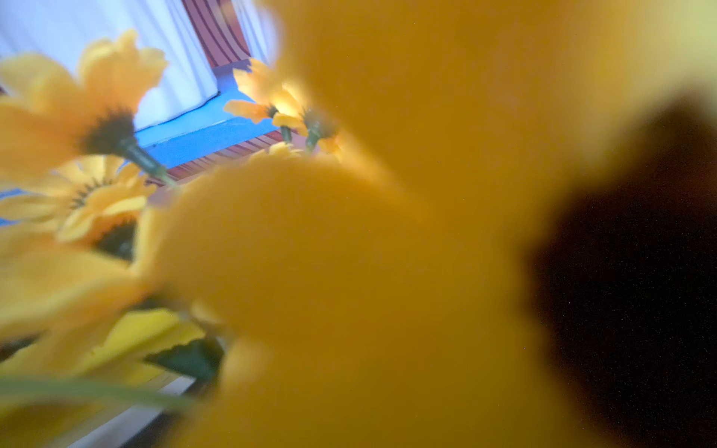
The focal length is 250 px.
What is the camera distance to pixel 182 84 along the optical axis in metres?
0.13

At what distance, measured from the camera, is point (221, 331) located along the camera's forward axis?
48 mm

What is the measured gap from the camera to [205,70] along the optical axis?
0.467 ft

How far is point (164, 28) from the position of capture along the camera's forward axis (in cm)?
11.9

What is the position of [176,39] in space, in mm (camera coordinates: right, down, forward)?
(-91, -84, 124)

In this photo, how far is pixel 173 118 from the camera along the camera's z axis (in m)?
0.13

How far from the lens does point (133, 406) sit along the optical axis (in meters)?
0.04

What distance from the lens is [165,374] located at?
4.3cm

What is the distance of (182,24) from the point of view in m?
0.13

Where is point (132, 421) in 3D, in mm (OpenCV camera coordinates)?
(-39, 32, 43)

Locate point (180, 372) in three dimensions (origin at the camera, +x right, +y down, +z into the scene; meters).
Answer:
(-0.035, 0.028, 0.049)

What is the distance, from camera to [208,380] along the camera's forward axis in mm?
51

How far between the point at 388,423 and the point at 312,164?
47mm
